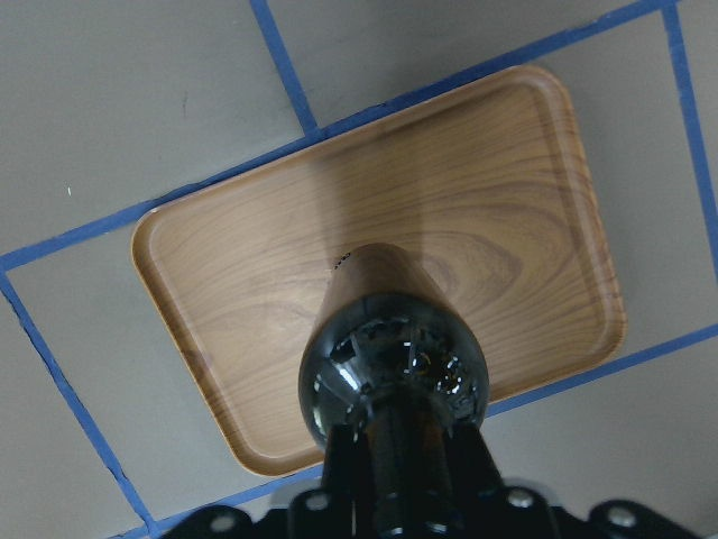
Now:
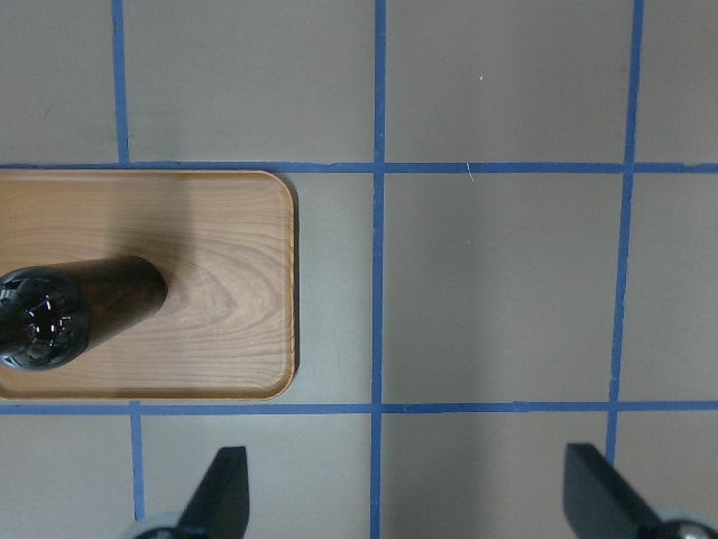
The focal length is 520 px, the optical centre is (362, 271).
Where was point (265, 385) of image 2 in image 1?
[588, 347]
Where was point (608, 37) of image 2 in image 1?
out of view
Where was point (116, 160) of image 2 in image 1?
[300, 133]
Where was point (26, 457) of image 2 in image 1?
hidden
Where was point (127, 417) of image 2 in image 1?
hidden
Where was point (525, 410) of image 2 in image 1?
out of view
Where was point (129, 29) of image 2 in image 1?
out of view
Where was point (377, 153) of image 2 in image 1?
out of view
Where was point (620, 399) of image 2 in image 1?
out of view
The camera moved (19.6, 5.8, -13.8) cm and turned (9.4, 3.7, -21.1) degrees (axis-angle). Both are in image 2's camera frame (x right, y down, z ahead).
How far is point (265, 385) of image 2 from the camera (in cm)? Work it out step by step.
Same point in image 1: (588, 347)
Lens distortion: small
Corrected for the turn = (588, 347) rotated by (-9.4, -3.7, 21.1) degrees = (501, 506)
Parallax in x = 501 − 265 = 236 px
Pixels from centre = 501 − 362 = 139 px
Depth = (focal length × move right − pixels from centre × move ahead) / parallax = (520 × 19.6 − 139 × (-13.8)) / 236 = (10192 − (-1918.2)) / 236 = 12110.2 / 236 = 51.3 cm
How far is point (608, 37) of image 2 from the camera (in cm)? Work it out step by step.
Same point in image 1: out of view, so can't triangulate
Depth by eye ≈ 48.9 cm
